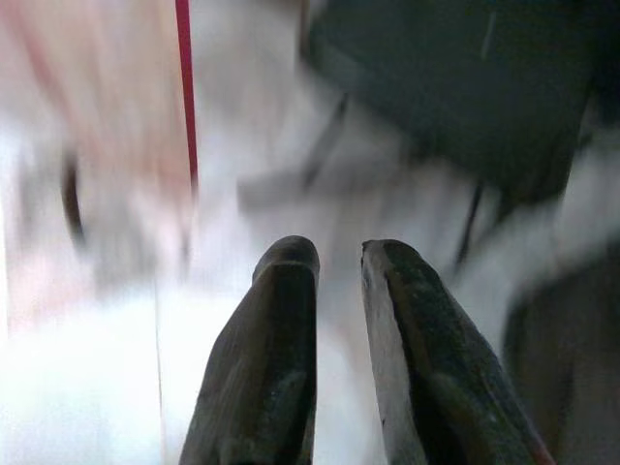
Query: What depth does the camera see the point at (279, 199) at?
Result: 814 mm
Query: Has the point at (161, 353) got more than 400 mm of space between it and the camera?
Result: Yep
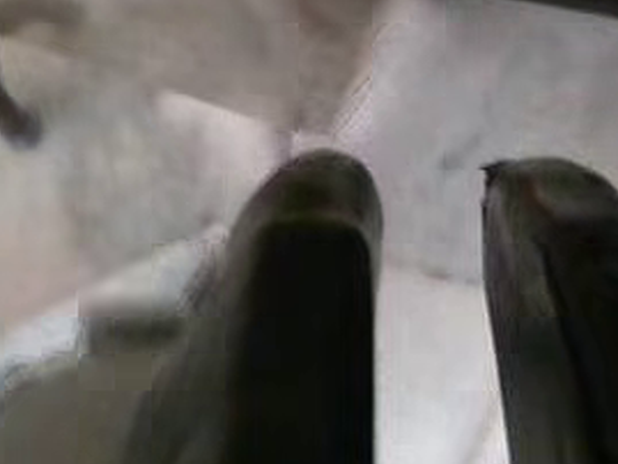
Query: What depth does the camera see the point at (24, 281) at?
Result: 666 mm
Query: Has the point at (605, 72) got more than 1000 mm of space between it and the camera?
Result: Nope
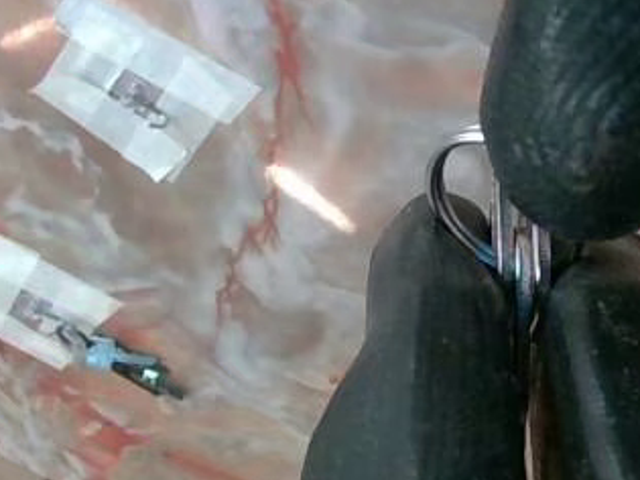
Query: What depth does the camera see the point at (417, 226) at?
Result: 88 mm
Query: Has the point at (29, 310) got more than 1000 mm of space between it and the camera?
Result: Nope
